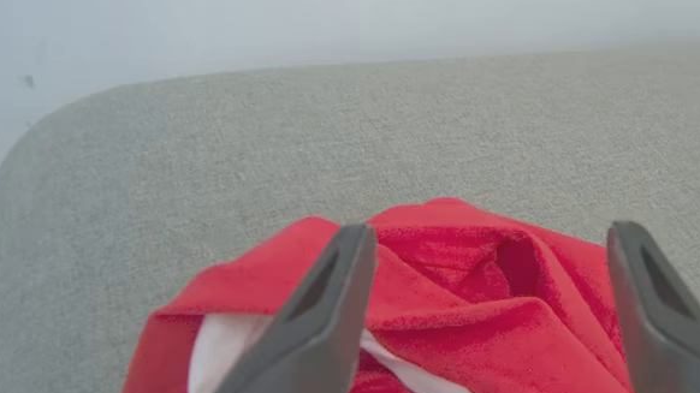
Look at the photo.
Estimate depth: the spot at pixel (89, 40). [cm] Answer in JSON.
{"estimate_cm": 54.7}
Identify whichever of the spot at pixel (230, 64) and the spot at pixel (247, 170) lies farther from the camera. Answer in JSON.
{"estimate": "spot at pixel (230, 64)"}
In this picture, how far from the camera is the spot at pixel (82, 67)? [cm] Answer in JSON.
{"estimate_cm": 56.2}
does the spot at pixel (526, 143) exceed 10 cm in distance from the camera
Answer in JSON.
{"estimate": true}
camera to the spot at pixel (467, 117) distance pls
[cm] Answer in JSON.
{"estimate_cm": 33.3}
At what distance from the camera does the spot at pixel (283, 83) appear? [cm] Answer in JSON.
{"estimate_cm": 35.6}
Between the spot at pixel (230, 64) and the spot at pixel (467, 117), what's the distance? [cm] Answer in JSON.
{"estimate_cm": 30.7}
